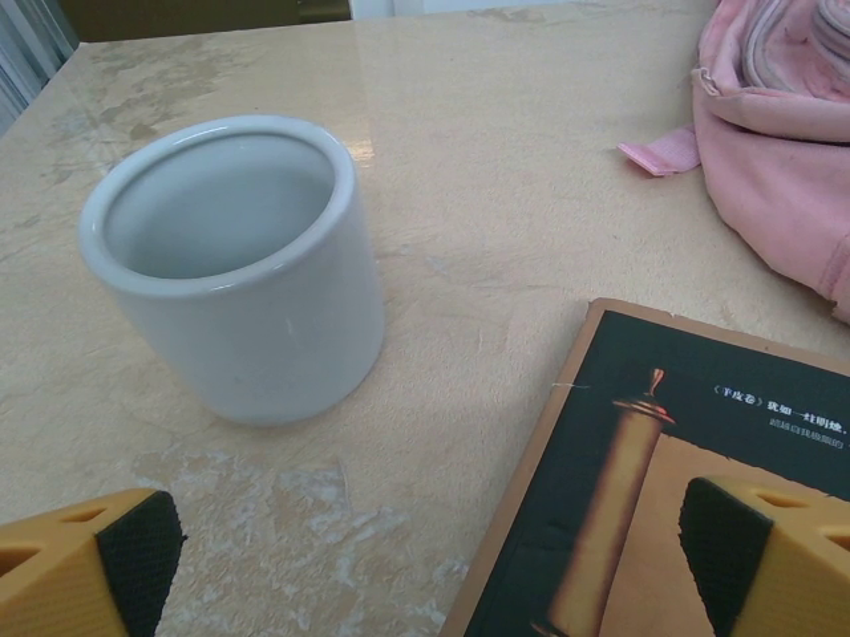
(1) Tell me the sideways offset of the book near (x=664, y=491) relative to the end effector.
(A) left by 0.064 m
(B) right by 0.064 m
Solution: (B) right by 0.064 m
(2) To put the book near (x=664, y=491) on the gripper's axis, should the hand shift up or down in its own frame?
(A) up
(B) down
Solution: (B) down
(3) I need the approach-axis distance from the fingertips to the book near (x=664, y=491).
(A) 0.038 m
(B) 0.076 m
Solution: (A) 0.038 m
